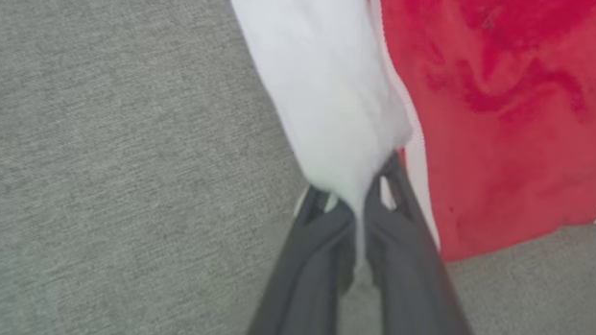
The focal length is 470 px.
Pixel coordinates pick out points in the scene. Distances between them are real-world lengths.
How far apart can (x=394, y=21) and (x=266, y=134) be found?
0.067 metres

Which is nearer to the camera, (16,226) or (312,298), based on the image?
(312,298)

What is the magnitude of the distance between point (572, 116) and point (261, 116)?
124 mm

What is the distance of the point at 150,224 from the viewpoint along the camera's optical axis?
0.581 ft

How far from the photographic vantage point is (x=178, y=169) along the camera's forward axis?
179 mm

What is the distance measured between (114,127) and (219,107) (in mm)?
36

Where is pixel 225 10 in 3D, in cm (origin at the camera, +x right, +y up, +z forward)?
(-2.8, 6.2, 18.9)

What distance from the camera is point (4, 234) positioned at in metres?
0.176

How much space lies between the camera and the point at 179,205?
7.00 inches

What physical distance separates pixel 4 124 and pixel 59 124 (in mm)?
18

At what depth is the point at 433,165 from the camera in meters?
0.174

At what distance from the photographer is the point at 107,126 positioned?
181 millimetres

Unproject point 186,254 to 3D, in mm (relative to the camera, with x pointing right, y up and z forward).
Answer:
(-37, -29, 176)

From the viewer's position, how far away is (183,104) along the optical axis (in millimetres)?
183

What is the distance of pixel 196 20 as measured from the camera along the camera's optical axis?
0.617 feet

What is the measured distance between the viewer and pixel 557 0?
18.5 cm

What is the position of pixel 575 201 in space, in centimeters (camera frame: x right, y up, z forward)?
(10.5, -1.4, 16.7)

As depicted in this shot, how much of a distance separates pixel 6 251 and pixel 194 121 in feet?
0.238

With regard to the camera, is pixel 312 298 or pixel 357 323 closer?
pixel 312 298

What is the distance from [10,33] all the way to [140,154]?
68 mm

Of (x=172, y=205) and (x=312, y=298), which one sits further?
(x=172, y=205)
